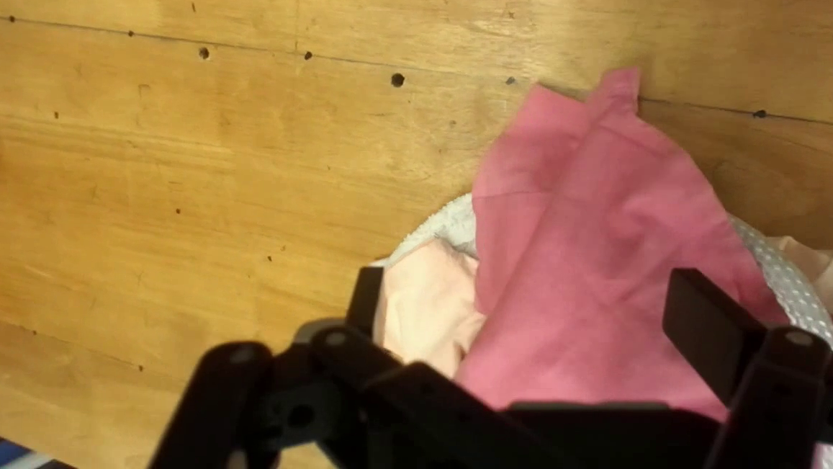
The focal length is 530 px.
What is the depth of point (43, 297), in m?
0.520
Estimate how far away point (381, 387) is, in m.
0.091
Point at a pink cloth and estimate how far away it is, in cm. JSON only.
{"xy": [600, 210], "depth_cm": 24.0}
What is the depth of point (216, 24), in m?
0.394
